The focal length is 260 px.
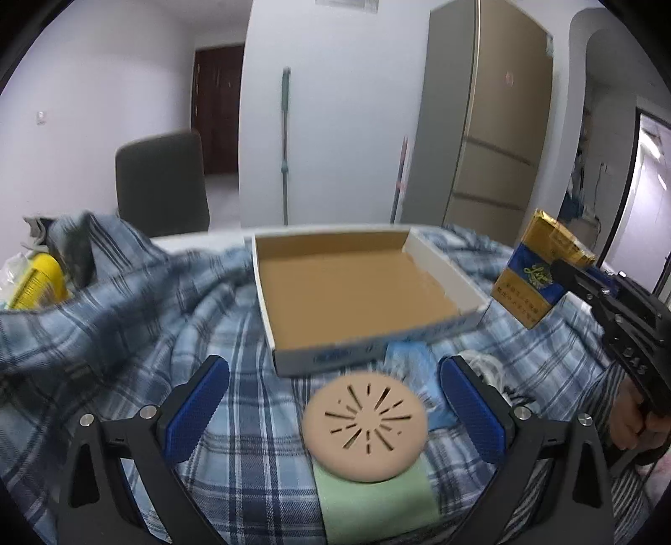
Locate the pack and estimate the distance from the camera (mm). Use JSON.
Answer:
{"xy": [532, 280], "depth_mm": 161}

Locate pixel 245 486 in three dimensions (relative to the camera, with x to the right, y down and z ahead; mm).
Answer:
(-61, 138, 126)

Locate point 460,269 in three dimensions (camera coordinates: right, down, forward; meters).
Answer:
(0.205, -0.022, 0.387)

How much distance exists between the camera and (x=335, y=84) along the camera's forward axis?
1025mm

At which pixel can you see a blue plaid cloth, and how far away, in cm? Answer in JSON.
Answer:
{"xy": [126, 314], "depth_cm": 18.0}

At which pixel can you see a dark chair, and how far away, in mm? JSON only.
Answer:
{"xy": [162, 184], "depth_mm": 743}

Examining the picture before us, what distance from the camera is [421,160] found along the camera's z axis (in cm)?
120.4

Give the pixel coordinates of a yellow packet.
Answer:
(37, 280)

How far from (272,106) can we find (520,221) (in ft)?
4.641

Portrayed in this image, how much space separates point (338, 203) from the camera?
1427 millimetres

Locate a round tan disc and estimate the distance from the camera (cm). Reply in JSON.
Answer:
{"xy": [365, 423], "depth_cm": 14.4}

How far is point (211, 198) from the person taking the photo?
9.224 feet

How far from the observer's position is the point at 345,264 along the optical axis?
13.96 inches

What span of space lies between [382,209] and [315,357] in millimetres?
1427

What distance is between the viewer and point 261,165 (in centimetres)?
122.1

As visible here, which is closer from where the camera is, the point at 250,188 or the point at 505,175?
the point at 505,175

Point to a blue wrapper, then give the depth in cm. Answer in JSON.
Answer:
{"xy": [406, 356], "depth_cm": 20.2}

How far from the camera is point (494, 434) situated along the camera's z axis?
0.058 metres

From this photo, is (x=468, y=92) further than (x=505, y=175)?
No

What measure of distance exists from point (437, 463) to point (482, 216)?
3.845 ft

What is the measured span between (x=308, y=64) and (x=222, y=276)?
4.173 feet

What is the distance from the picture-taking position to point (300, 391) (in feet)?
0.652

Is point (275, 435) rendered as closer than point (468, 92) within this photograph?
Yes
